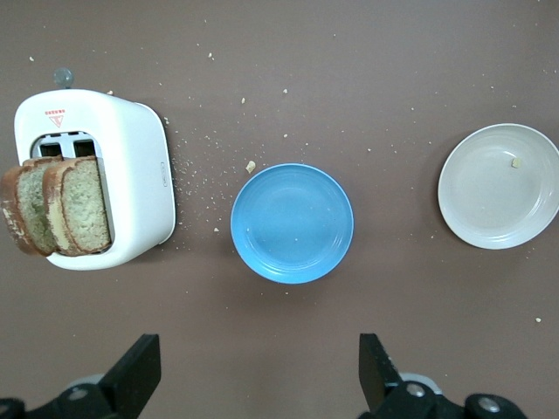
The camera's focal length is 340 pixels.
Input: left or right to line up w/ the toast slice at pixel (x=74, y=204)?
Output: left
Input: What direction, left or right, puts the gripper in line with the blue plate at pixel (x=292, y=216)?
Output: right
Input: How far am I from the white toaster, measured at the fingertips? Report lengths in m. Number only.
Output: 0.372
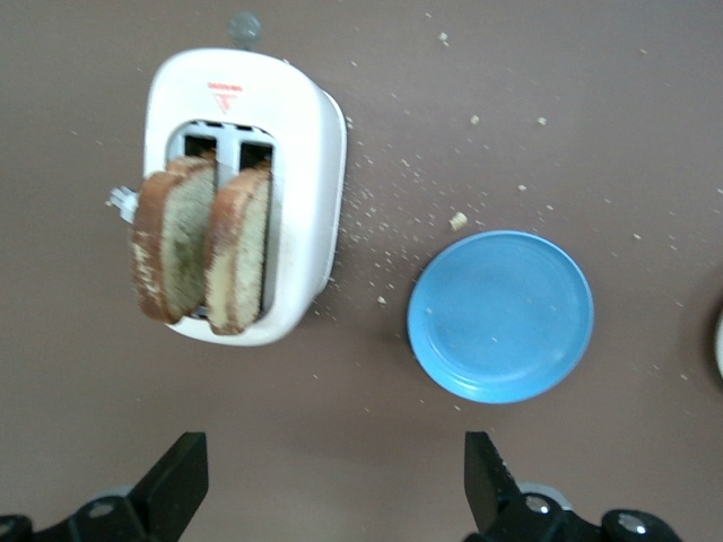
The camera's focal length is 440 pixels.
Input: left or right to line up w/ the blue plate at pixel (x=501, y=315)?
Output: right
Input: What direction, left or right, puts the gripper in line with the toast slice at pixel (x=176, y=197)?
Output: left
